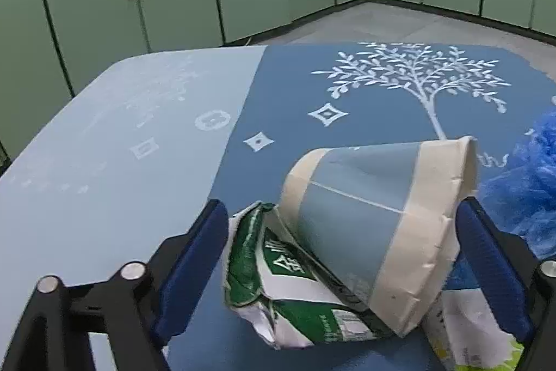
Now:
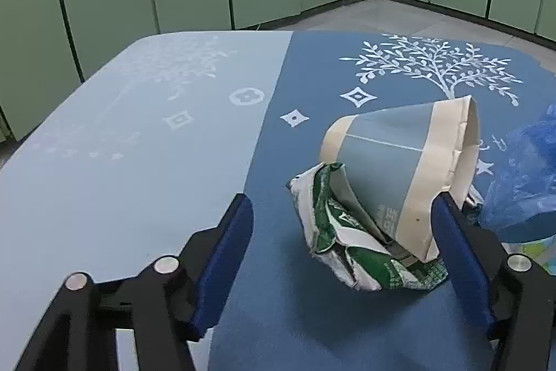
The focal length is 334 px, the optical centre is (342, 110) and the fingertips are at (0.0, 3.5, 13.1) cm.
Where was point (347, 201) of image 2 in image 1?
[289, 242]
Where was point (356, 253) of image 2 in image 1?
[283, 306]
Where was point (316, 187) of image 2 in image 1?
[240, 232]
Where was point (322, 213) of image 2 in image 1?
[248, 260]
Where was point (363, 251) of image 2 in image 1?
[293, 304]
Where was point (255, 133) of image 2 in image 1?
[217, 158]
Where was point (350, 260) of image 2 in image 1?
[274, 314]
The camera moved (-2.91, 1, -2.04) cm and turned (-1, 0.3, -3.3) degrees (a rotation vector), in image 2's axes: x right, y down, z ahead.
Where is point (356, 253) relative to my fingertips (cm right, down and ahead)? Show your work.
Same point in image 1: (283, 306)
Lens distortion: too large to triangulate
Depth by eye ≈ 11.8 cm
Right of the camera ≈ 0.5 cm
Down from the camera ≈ 5.4 cm
From the fingertips = (right, down, depth) − fingertips = (0.5, 5.4, 11.8) − (0.0, 3.5, 13.1) = (0.5, 1.9, -1.3) cm
Would the fingertips close on that exact spot? maybe
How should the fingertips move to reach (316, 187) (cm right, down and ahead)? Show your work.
Same point in image 1: (240, 232)
Lens distortion: noticeable, but triangulation still works here
Without the rotation = (240, 232) rotated by (1, -0.3, 3.3) degrees = (232, 220)
Parallax in x = 232 − 316 = -84 px
Pixels from centre = 232 − 342 = -110 px
Depth = (focal length × move right − pixels from centre × move ahead) / parallax = (334 × (-2.91) − (-110) × (-2.04)) / (-84) = (-971.94 − 224.4) / (-84) = -1196.34 / (-84) = 14.2 cm
Right of the camera = (x − centre x) × depth / focal length = (316 − 342) × 14.2 / 334 = -1.1 cm
Down from the camera = (y − centre y) × depth / focal length = (187 − 110) × 14.2 / 334 = 3.3 cm
From the fingertips = (right, down, depth) − fingertips = (-1.1, 3.3, 14.2) − (0.0, 3.5, 13.1) = (-1.1, -0.2, 1.1) cm
Would the fingertips close on that exact spot? maybe
